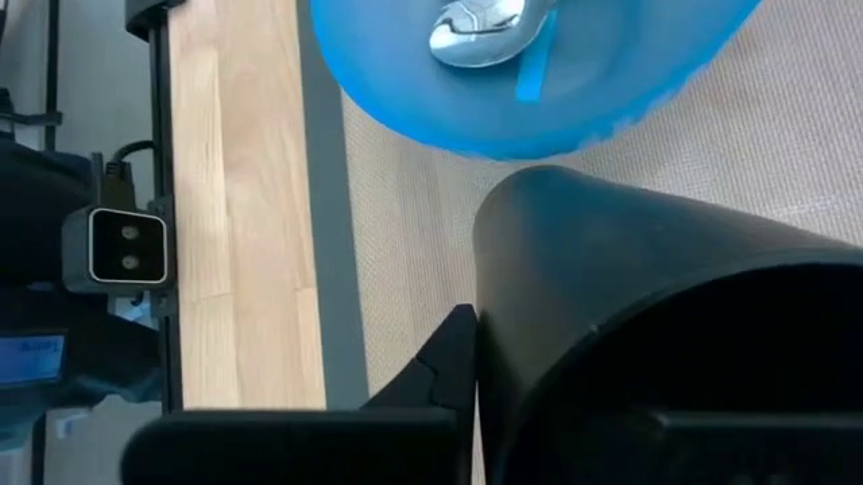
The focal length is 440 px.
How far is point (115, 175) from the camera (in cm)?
27.3
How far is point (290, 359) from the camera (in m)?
0.242
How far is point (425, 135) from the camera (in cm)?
15.6
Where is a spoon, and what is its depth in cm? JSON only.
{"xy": [483, 31], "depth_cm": 20.3}
